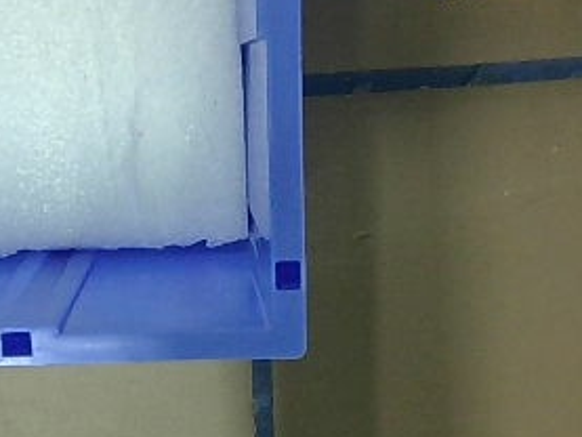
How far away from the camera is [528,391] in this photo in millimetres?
496

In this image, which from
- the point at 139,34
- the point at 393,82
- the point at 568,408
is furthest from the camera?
the point at 568,408

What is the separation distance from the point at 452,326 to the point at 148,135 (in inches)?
7.01

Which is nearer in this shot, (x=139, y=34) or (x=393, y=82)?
(x=139, y=34)

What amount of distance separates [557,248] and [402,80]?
0.111m

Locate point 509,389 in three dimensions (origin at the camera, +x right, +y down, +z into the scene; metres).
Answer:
(0.106, 0.084, 0.495)

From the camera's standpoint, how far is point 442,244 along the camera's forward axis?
478 millimetres

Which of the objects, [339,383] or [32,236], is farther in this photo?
[339,383]

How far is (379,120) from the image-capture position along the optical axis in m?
0.464

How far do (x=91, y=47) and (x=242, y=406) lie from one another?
19.1 centimetres

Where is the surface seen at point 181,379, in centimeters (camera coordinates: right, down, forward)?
(-5.4, 7.9, 47.6)

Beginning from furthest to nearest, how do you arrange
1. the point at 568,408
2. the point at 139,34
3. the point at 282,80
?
the point at 568,408 > the point at 139,34 > the point at 282,80

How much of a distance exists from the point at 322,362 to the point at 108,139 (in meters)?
0.155

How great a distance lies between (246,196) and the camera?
42.7 cm

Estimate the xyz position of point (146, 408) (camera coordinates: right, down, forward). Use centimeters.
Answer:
(-7.2, 9.5, 47.7)

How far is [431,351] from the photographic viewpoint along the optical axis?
48.7 cm

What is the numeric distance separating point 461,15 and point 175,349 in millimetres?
218

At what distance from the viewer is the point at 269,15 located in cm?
31.5

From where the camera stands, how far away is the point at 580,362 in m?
0.496

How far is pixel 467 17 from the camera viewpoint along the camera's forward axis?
0.460 metres

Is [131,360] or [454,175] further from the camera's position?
[454,175]

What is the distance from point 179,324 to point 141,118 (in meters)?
0.111

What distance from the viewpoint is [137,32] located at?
41.0 cm
